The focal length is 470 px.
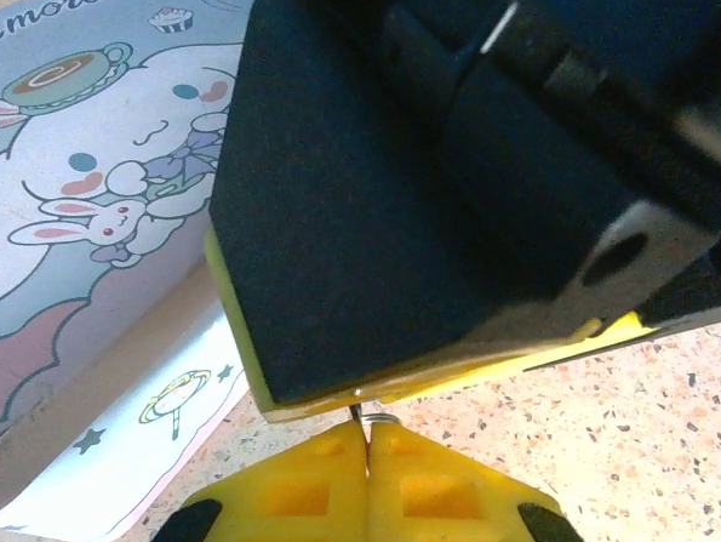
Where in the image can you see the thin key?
(356, 416)

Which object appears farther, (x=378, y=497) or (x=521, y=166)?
(x=378, y=497)

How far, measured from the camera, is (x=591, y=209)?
3.8 centimetres

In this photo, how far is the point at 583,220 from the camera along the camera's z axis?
0.125 feet

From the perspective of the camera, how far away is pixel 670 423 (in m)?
0.155

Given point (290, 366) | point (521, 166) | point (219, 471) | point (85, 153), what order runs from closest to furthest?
point (521, 166)
point (290, 366)
point (85, 153)
point (219, 471)

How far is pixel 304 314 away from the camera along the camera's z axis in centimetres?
6.1

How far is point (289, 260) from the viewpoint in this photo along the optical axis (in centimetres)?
6.2

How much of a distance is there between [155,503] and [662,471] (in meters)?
0.157

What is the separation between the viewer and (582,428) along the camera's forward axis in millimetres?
154

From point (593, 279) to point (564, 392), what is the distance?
0.137m

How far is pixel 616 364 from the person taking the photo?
0.167 m

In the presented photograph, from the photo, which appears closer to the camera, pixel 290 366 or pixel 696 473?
pixel 290 366

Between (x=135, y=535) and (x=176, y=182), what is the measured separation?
10.3 cm

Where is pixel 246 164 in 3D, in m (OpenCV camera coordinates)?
(-0.017, -0.016, 0.069)

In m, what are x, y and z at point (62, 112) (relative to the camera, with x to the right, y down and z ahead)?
(-0.081, -0.043, 0.128)

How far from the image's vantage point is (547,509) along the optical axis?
62mm

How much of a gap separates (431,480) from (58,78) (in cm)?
14.7
